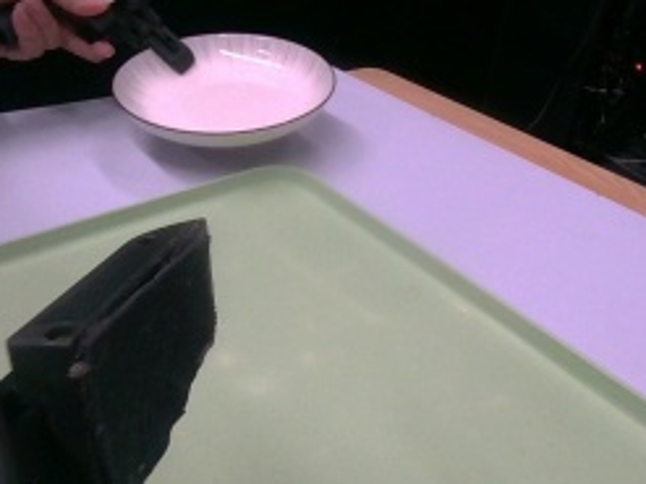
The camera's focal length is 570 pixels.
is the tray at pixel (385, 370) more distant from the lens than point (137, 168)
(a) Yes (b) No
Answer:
(b)
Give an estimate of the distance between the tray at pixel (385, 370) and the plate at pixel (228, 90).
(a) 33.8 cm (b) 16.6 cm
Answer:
(a)
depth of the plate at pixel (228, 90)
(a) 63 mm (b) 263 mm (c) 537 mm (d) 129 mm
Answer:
(c)
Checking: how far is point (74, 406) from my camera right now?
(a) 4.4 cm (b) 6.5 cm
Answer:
(b)
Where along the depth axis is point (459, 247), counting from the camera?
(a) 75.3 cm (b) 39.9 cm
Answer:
(b)
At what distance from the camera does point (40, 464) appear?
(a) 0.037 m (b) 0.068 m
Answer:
(b)
